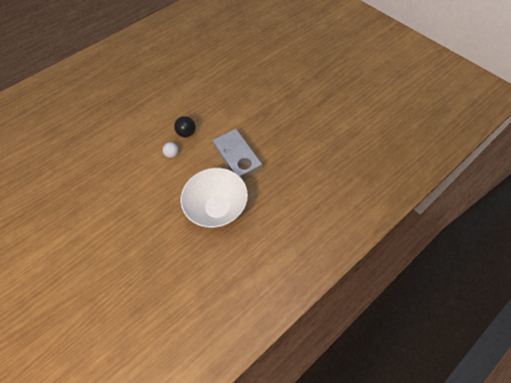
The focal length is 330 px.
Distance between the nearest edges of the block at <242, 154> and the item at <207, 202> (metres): 0.018 metres
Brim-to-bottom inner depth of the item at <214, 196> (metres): 0.053 metres
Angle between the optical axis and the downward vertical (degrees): 29 deg
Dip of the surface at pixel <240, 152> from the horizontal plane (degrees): 0 deg
